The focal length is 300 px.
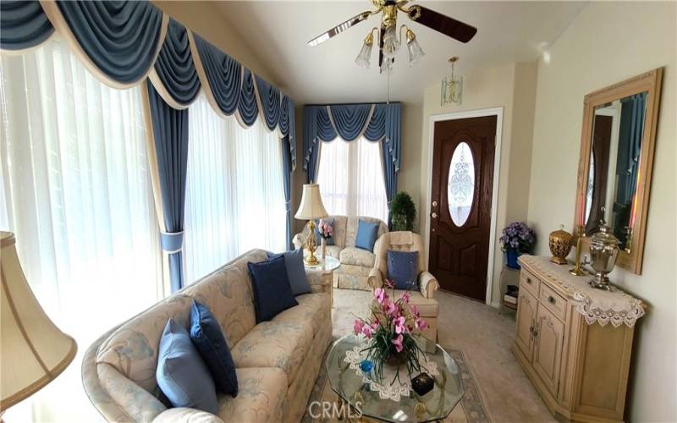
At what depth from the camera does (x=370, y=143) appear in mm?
4953

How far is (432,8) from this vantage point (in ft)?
8.41

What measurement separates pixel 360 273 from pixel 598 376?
2.54 meters

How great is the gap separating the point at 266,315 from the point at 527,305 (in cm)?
209

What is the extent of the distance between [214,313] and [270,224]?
2.27 m

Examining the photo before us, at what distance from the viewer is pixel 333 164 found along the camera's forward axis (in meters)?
5.10

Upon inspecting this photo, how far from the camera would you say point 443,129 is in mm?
3916

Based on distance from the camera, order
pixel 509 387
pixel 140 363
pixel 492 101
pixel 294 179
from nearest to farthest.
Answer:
1. pixel 140 363
2. pixel 509 387
3. pixel 492 101
4. pixel 294 179

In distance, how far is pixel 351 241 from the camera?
4414mm

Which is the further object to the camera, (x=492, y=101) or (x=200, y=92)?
(x=492, y=101)

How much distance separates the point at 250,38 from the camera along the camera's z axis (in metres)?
3.14

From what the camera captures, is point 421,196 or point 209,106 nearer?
point 209,106

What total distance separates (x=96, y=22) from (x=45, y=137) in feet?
2.02

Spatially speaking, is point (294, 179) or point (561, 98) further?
point (294, 179)

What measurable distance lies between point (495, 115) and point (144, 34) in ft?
11.2

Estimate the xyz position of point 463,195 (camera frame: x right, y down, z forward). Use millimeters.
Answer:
(1607, -201, 3822)

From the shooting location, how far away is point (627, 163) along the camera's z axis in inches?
75.7

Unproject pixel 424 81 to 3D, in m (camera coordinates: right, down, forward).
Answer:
(1.16, -1.75, 4.01)

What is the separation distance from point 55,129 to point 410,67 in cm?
343

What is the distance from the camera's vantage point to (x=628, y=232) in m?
1.87

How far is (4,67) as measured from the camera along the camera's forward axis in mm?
1263

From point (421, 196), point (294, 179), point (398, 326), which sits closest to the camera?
point (398, 326)

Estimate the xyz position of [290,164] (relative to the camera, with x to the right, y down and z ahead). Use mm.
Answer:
(-767, -753, 4762)
